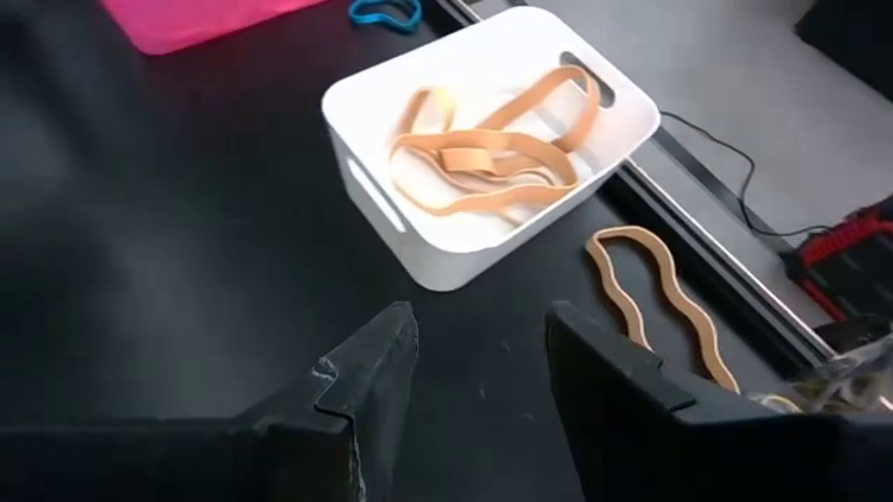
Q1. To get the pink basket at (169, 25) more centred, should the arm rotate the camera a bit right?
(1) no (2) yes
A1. 1

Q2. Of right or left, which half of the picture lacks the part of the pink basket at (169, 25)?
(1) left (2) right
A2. 2

